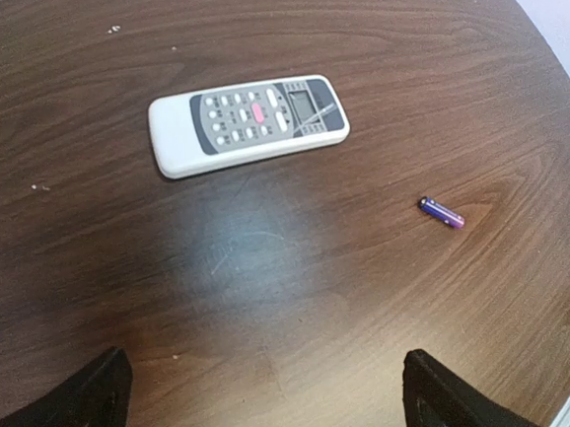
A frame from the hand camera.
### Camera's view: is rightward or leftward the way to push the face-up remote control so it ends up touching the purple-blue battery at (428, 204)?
rightward

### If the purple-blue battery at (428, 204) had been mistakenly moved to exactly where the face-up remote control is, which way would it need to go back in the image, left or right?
right

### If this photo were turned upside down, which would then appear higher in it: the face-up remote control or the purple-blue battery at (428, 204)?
the purple-blue battery

